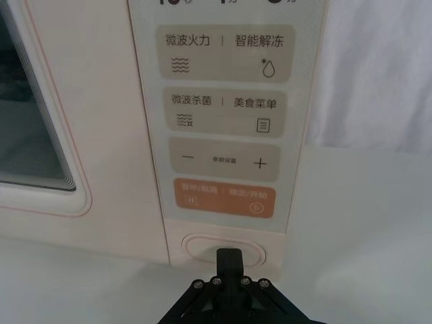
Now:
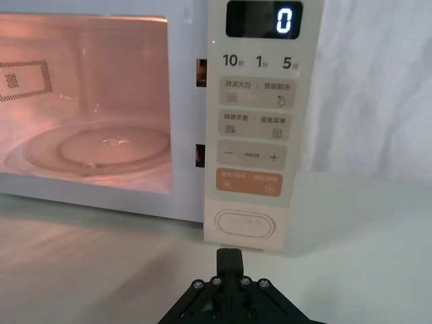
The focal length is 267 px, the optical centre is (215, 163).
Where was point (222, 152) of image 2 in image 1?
[178, 156]
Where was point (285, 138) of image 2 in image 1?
[276, 134]
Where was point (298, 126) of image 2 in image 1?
[299, 113]
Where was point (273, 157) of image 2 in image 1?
[259, 163]
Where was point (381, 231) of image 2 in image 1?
[415, 235]
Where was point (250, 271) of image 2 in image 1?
hidden
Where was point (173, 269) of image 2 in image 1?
[129, 310]
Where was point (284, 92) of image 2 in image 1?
[272, 52]
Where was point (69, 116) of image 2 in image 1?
hidden
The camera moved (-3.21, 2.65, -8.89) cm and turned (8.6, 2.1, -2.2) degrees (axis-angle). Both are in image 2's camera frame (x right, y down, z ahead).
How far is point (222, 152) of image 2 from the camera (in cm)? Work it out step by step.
In image 1: (178, 156)
Lens distortion: small
Without the rotation = (178, 156) rotated by (-8.6, -2.1, 2.2) degrees = (167, 195)
Disparity in x = 167 - 222 = -55 px
Pixels from centre = 167 - 215 = -48 px
Depth = (focal length × move right - pixels from centre × move ahead) / disparity = (267 × (-3.21) - (-48) × (-8.89)) / (-55) = (-857.07 - 426.72) / (-55) = -1283.79 / (-55) = 23.3 cm
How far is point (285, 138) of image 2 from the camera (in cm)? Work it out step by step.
In image 1: (276, 134)
Lens distortion: small
Without the rotation = (276, 134) rotated by (-8.6, -2.1, 2.2) degrees = (266, 176)
Disparity in y = 176 - 138 = 38 px
Pixels from centre = 176 - 163 = 13 px
Depth = (focal length × move down - pixels from centre × move ahead) / disparity = (267 × 2.65 - 13 × (-8.89)) / 38 = (707.55 - (-115.57)) / 38 = 823.12 / 38 = 21.7 cm
